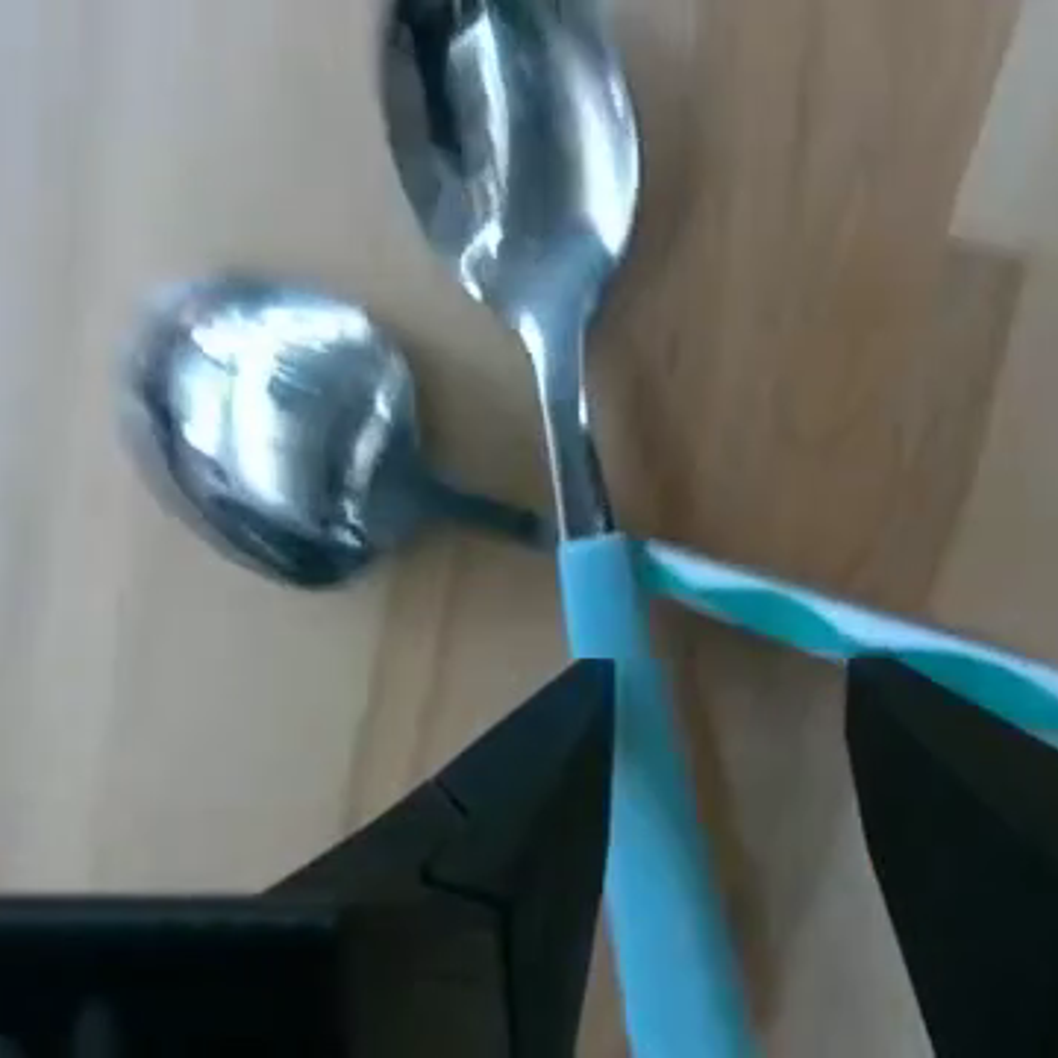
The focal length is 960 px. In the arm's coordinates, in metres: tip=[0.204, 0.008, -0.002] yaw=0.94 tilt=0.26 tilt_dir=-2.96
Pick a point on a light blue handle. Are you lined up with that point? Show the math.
Light blue handle: pixel (686, 1009)
Where the gripper would land: (754, 671)
Gap right in the image: about -0.005 m
Gap up in the image: about -0.035 m
Image right, in the arm's axes = (cos(yaw), sin(yaw)) = (cos(0.94), sin(0.94)) = (0.590, 0.808)
Image up, in the arm's axes = (-sin(yaw), cos(yaw)) = (-0.808, 0.590)
Move = gap right * image right + gap up * image up = -0.005 * (0.590, 0.808) + (-0.035) * (-0.808, 0.590) = (0.025, -0.025) m
Goal = tip + move = (0.204, 0.008) + (0.025, -0.025) = (0.229, -0.017) m
Distance to move = sqrt(0.025^2 + (-0.025)^2) = 0.035 m
Lined up (within 0.02 m)? 0.035 >= 0.02, so no
